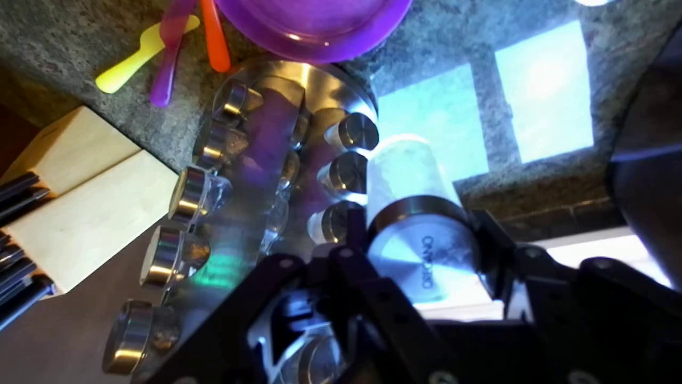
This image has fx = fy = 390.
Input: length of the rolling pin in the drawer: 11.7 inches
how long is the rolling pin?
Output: the rolling pin is 11.7 inches long.
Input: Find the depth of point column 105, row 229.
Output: 480 mm
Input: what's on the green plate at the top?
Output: the plate at the top is actually purple, and it looks empty.
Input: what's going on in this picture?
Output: a dark gripper is holding a jar labeled oregano next to a shiny metal spice rack, with a purple plate, colorful plastic utensils and a knife block on the counter around it.
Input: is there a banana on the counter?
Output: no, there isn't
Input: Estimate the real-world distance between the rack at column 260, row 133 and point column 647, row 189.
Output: 407 mm
